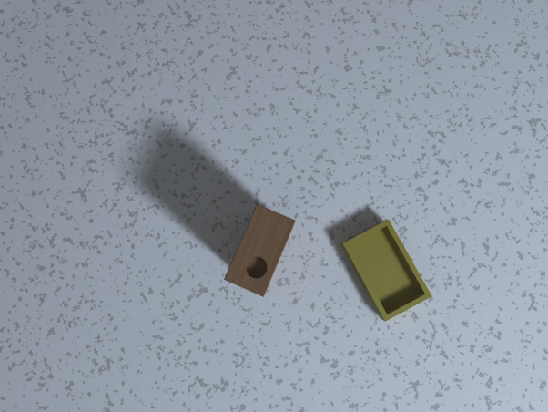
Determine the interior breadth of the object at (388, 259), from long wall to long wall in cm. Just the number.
4
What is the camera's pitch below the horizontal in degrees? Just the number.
82
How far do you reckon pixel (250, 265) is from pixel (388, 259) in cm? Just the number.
14
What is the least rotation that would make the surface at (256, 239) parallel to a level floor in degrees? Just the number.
0
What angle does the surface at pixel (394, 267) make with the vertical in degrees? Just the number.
90
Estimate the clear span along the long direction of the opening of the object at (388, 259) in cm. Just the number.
7
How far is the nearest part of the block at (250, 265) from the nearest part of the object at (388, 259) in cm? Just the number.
5
